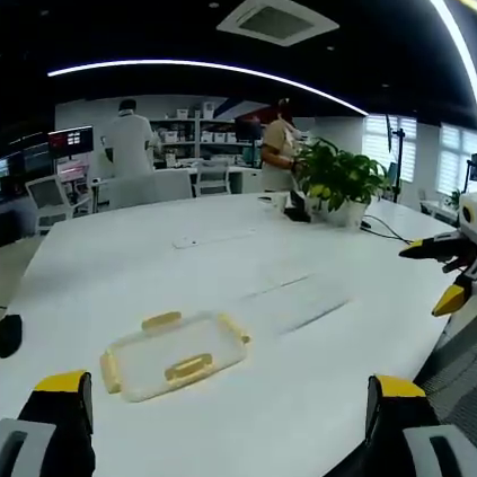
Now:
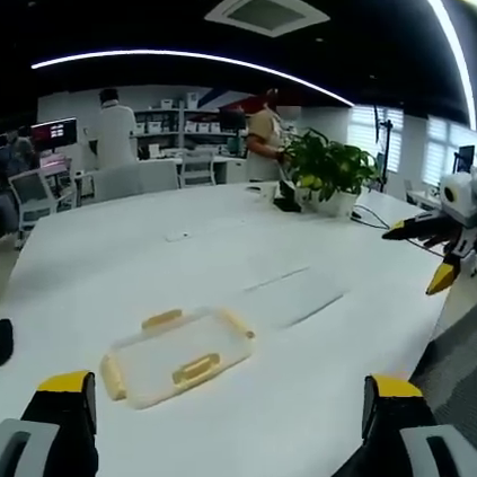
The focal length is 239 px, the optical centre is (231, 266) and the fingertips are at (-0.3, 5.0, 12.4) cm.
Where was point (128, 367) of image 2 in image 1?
[125, 363]
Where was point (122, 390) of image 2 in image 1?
[117, 384]
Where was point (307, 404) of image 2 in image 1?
[299, 408]
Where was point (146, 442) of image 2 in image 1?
[136, 434]
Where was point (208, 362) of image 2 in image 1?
[200, 362]
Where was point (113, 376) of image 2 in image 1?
[110, 370]
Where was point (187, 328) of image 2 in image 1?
[186, 330]
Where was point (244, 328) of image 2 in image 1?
[240, 333]
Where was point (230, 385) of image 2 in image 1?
[226, 385]
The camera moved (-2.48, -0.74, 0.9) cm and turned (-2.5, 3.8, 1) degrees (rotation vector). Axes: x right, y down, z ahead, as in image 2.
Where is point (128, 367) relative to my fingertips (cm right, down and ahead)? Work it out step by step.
Match in image 1: (125, 363)
Lens distortion: significant, but it mostly cancels in the depth
With the camera's turn undone = (125, 363) rotated by (2.5, -3.8, -1) degrees = (109, 356)
Disparity in x = 109 - 128 = -19 px
Pixels from centre = 109 - 231 = -122 px
Depth = (focal length · move right - pixels from centre · move ahead) / disparity = (239 · (-2.48) - (-122) · 0.9) / (-19) = (-592.72 - (-109.8)) / (-19) = -482.92 / (-19) = 25.4 cm
Right of the camera ≈ -12.6 cm
Down from the camera ≈ 12.3 cm
From the fingertips = (right, down, depth) - fingertips = (-12.6, 12.3, 25.4) - (-0.3, 5.0, 12.4) = (-12.3, 7.3, 13.0) cm
If I closed now, would that point be between the fingertips? no
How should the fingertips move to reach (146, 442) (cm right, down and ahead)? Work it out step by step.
Match in image 1: (136, 434)
Lens distortion: too large to triangulate
Estimated depth ≈ 18.1 cm
Right of the camera ≈ -8.6 cm
Down from the camera ≈ 17.8 cm
From the fingertips = (right, down, depth) - fingertips = (-8.6, 17.8, 18.1) - (-0.3, 5.0, 12.4) = (-8.3, 12.8, 5.7) cm
If I closed now, would that point be between the fingertips? no
